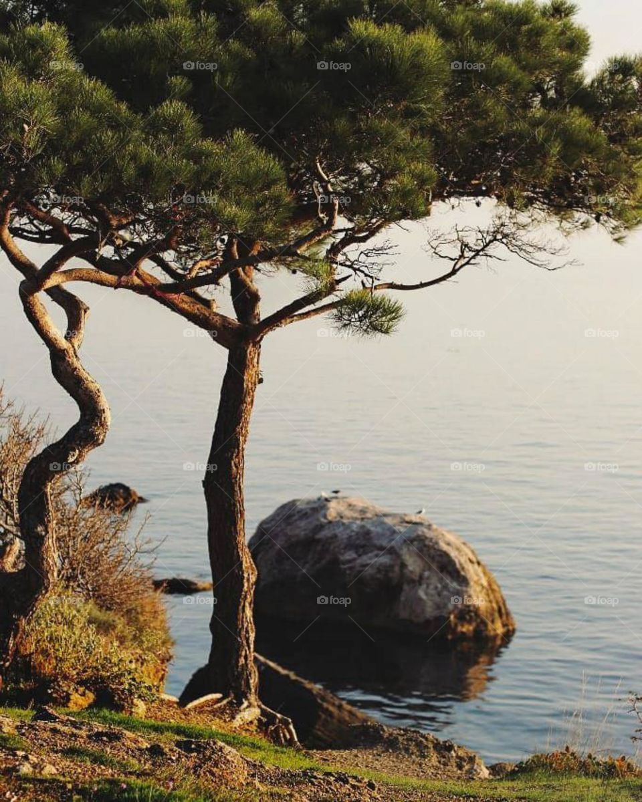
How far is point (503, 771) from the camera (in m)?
15.133
